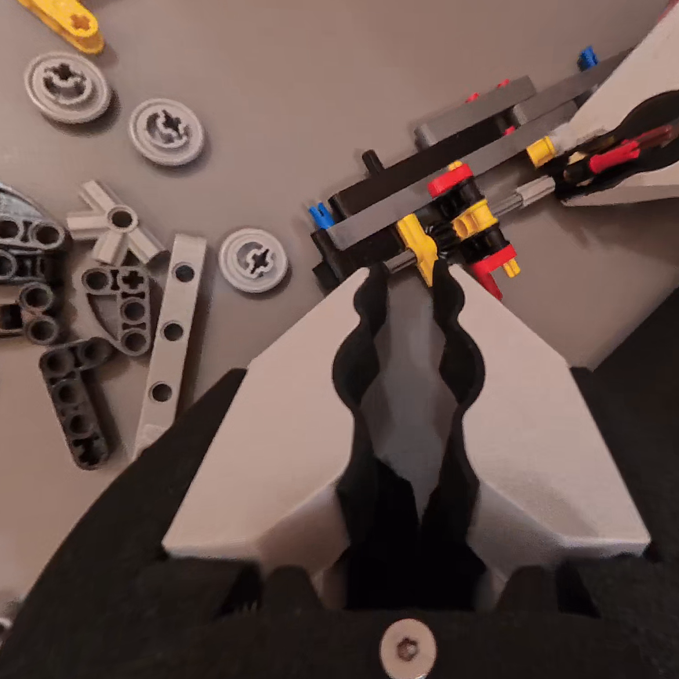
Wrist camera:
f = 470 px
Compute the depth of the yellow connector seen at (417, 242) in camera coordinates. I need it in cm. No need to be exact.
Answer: About 15 cm.
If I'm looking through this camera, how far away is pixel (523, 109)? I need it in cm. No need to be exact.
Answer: Around 16 cm.
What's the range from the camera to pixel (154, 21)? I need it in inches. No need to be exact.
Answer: Depth: 6 in.
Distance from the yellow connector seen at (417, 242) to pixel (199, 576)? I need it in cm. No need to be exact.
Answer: Best guess: 11 cm.
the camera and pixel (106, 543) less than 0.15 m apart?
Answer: yes
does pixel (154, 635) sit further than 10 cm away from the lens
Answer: no
